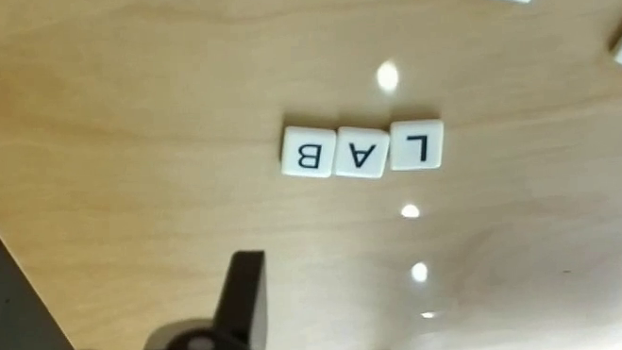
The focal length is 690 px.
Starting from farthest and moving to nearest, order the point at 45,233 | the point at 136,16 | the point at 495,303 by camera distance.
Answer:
the point at 495,303 → the point at 45,233 → the point at 136,16

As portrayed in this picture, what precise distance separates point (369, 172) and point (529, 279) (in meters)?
0.094

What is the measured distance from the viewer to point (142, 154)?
0.250 metres

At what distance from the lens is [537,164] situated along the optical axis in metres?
0.258

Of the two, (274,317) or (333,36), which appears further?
(274,317)

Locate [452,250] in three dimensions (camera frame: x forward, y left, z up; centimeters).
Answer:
(28.2, -5.8, -3.1)

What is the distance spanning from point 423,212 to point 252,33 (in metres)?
0.098

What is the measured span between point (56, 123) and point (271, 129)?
0.243 feet

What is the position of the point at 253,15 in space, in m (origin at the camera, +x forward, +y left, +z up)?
(0.220, 0.018, 0.050)

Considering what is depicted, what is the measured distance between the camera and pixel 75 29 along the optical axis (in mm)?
221

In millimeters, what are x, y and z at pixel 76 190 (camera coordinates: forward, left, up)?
(259, 87, -6)

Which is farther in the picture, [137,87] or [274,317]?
[274,317]

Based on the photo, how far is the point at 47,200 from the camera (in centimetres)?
26.1

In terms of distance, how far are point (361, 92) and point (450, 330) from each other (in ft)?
0.429

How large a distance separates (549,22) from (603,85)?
0.033 meters

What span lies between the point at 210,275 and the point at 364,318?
0.233 feet

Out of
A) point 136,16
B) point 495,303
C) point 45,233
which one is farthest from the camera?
point 495,303

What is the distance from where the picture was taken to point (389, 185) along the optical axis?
26.2cm

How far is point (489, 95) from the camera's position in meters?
0.240

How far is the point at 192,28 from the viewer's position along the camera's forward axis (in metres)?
0.222

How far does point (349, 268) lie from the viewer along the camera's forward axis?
28.6cm

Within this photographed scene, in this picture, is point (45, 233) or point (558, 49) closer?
point (558, 49)

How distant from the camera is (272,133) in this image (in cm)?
24.7
